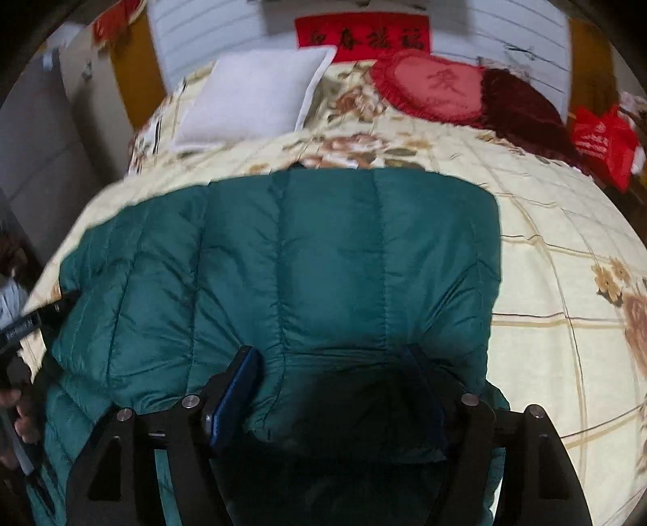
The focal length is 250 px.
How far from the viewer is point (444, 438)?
0.06 meters

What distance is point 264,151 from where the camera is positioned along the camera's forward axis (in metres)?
0.41

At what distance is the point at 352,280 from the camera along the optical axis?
0.389 ft

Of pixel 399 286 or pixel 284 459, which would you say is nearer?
pixel 284 459

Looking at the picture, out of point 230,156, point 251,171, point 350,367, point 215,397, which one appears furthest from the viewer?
point 230,156

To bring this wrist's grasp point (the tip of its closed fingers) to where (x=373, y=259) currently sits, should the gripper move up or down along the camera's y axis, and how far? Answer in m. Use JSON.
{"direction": "up", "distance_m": 0.050}

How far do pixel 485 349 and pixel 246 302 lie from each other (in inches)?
4.67

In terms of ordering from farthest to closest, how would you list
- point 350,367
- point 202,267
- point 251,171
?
point 251,171 → point 202,267 → point 350,367

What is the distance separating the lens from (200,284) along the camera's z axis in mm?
121

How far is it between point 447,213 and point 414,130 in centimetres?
48.5

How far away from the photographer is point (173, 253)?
12.4cm

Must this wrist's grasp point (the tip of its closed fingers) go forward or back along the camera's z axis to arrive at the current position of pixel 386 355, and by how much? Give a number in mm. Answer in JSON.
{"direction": "back", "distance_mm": 25}

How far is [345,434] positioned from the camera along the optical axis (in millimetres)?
88

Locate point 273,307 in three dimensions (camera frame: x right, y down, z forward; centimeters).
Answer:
(-2.5, 0.9, 11.5)

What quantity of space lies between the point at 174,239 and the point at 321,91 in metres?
0.76

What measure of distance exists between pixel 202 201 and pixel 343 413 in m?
0.15

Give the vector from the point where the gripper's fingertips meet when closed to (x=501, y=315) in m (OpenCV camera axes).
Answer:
(0.127, -0.016, 0.020)

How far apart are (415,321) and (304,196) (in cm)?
9.2

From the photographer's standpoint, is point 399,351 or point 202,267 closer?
point 399,351

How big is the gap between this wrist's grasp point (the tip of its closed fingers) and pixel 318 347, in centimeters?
2.3

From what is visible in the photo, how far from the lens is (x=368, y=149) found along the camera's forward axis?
0.36 metres

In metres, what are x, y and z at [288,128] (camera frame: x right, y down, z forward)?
(-0.089, -0.384, 0.510)

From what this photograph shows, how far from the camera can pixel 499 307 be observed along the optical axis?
0.501 feet

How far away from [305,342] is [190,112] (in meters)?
0.76

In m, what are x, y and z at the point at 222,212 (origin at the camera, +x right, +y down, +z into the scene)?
(-0.063, -0.046, 0.138)

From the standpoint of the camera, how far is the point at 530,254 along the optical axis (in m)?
0.18
